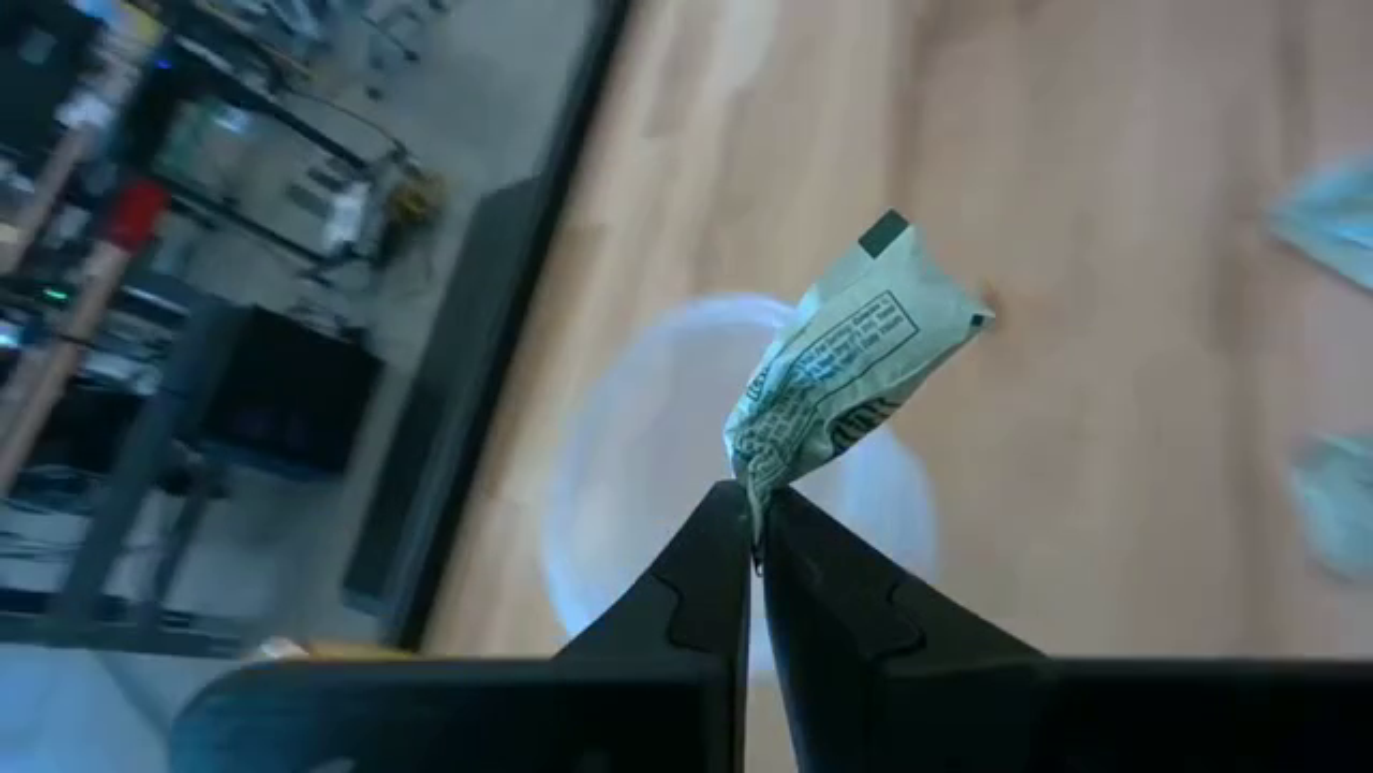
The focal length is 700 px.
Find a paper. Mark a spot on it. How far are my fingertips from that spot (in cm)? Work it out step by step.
Where the fingertips would meet: at (757, 514), depth ≈ 11.0 cm
Paper: at (889, 318), depth ≈ 9.3 cm
Forward = object depth − fingertip depth = 9.3 − 11.0 = -1.7 cm
Right of the fingertips ≈ 1.6 cm
Down from the fingertips ≈ -2.9 cm
Distance = √(forward² + right² + down²) = √((-1.7)² + 1.6² + (-2.9)²) = 3.7 cm
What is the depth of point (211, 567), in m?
2.92
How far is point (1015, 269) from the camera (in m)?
0.24
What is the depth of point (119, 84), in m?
2.56
